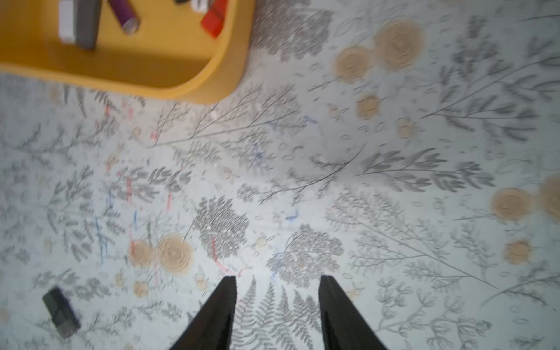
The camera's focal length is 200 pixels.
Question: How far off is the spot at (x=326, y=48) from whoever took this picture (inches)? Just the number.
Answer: 7.1

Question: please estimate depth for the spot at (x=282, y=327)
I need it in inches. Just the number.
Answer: 7.9

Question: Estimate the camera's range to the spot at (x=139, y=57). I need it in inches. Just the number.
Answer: 7.9

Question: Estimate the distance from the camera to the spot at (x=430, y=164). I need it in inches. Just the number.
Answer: 6.9

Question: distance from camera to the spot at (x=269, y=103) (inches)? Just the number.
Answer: 7.5

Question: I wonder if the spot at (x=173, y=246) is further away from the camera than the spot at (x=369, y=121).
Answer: yep

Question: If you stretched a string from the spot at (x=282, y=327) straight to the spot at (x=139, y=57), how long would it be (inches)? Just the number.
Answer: 11.7

